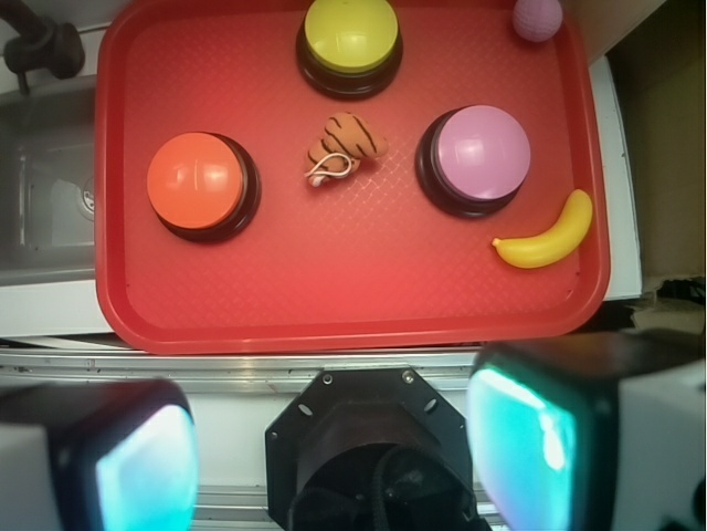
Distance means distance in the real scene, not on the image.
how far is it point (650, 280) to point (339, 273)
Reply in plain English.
Estimated: 27.7 cm.
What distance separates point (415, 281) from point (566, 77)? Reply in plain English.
Roughly 22.6 cm.
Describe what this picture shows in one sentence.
A red tray seen from above holds orange, yellow-green and pink push buttons with dark bases, a toy banana, a small tiger-striped object with a white string and a pinkish-purple ball, with parts of a gripper in the foreground.
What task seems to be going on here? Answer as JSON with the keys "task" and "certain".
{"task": "possibly pressing the buttons or picking up the small objects on the tray", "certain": false}
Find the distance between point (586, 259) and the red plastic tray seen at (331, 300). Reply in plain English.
Approximately 21.3 cm.
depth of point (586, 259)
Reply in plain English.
29.1 cm or so.
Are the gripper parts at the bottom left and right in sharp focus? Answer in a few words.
No, they are blurry.
